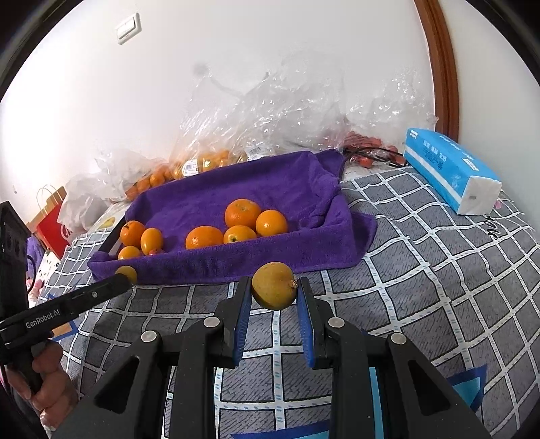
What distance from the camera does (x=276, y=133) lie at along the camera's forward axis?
13.47 inches

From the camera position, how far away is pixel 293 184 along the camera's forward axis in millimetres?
302

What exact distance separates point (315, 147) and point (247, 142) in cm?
12.9

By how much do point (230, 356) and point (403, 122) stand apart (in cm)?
48.0

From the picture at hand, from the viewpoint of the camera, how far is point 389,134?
1.127ft

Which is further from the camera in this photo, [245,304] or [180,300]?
[180,300]

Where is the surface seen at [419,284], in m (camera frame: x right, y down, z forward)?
(0.114, 0.042, 0.130)

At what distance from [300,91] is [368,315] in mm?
314

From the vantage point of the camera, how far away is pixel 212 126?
1.324ft

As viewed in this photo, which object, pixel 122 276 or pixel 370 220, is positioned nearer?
pixel 122 276

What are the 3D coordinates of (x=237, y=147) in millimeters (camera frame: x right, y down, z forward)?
(-74, -168, 394)

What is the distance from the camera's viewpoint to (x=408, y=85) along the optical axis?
0.917 feet

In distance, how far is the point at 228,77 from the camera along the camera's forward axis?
0.383 m

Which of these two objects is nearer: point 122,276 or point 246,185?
point 122,276

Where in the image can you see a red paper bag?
[50,216]

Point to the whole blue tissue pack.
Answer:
(451, 170)

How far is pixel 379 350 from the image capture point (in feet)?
0.203

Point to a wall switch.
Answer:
[128,28]

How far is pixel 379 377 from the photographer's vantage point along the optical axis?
5.9 cm

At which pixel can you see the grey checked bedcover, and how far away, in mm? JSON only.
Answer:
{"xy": [421, 280], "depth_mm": 131}

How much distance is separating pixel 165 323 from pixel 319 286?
0.142 metres
